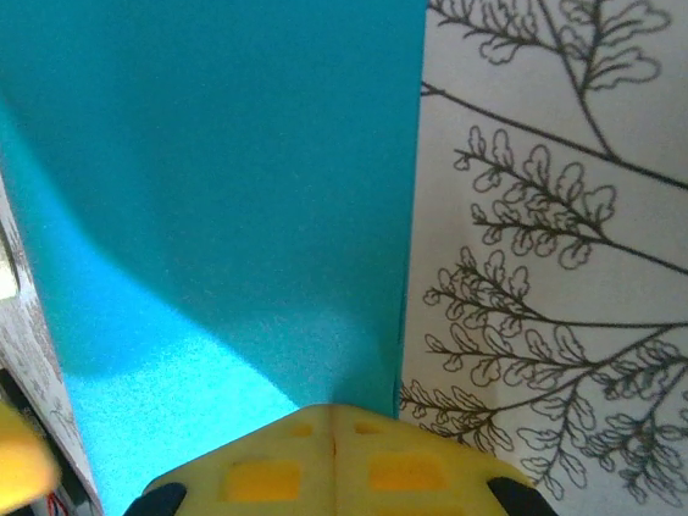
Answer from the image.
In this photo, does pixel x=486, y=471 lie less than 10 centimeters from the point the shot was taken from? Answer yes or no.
yes

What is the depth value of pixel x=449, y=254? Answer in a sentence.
Looking through the camera, pixel x=449, y=254 is about 6.4 centimeters away.

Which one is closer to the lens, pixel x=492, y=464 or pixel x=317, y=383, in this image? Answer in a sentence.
Between pixel x=492, y=464 and pixel x=317, y=383, the one closer to the camera is pixel x=492, y=464.

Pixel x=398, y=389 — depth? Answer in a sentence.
In camera coordinates, pixel x=398, y=389 has a depth of 7.9 centimeters.

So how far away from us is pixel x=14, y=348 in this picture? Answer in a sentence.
The estimated depth of pixel x=14, y=348 from the camera is 36.7 centimeters.

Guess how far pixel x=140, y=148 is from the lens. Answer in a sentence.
In camera coordinates, pixel x=140, y=148 has a depth of 9.1 centimeters.

